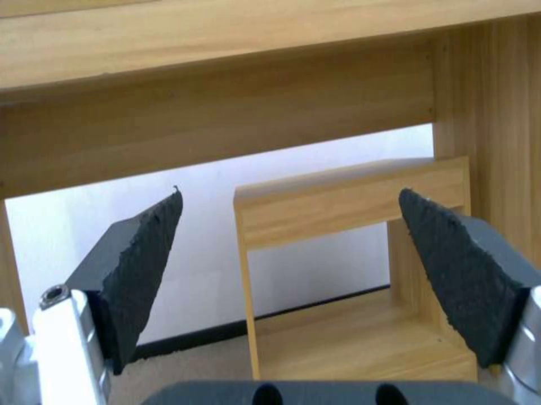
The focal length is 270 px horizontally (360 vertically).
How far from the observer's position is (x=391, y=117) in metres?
0.844

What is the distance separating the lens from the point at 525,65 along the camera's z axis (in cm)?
58.3

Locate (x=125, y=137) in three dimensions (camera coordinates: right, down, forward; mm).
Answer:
(-405, -139, 761)

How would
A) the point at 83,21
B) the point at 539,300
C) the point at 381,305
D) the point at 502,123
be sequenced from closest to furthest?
the point at 539,300
the point at 83,21
the point at 502,123
the point at 381,305

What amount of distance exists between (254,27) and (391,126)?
0.575 meters

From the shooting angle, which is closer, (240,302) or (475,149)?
(475,149)

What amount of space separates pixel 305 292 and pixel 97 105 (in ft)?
2.921

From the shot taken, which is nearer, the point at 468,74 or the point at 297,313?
the point at 468,74

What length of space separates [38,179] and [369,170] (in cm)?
91.0

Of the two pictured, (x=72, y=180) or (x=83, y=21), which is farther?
(x=72, y=180)

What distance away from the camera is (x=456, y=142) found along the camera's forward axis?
781 mm

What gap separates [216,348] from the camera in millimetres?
1091

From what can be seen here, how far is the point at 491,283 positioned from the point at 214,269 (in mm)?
1094

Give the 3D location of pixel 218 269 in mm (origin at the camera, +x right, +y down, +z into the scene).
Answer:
(-209, 201, 1118)

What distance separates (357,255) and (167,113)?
855 millimetres

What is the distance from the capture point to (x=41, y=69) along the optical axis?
408 millimetres

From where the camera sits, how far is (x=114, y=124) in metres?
0.755

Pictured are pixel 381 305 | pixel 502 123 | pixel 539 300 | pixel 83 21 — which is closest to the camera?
pixel 539 300

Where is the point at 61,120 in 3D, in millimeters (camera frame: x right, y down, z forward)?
(-568, -170, 739)

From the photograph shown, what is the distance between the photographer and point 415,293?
90.4 cm

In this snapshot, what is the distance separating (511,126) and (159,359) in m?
1.251

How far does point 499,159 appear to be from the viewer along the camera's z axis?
66.3 centimetres

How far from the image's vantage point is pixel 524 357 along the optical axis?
69 mm
